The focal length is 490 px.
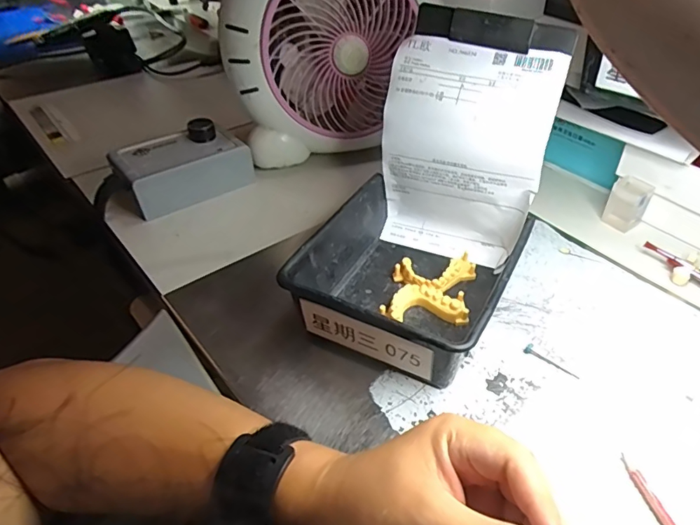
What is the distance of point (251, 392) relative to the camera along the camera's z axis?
1.250 ft

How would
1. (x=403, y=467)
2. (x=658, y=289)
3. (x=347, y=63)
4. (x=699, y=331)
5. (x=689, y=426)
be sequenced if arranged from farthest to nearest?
(x=347, y=63), (x=658, y=289), (x=699, y=331), (x=689, y=426), (x=403, y=467)

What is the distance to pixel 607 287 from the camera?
45.3 cm

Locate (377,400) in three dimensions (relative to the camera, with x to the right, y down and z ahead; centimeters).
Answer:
(2.2, 10.5, 36.8)

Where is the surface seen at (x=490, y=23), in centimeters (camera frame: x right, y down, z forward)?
(11.8, -19.9, 40.3)

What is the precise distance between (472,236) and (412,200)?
2.80 inches

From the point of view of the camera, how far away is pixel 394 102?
1.472 ft

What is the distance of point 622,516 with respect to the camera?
0.947 ft

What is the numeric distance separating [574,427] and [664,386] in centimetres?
9.0

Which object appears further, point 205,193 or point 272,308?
point 205,193

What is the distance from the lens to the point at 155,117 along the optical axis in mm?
880

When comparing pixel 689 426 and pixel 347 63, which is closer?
pixel 689 426

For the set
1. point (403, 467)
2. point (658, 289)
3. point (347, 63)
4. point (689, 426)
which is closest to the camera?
point (403, 467)

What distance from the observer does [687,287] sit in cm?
44.3

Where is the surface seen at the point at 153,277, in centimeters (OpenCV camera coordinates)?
(-20.7, 1.7, 55.4)

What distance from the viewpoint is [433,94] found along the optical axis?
428 millimetres

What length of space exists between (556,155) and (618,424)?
0.39 metres

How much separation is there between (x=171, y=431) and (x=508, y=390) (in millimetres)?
239

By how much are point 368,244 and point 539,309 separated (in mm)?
178

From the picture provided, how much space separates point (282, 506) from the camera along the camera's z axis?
0.841 feet

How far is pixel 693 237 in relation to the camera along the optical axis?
489 mm

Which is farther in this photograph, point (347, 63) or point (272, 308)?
point (347, 63)

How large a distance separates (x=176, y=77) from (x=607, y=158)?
2.310ft
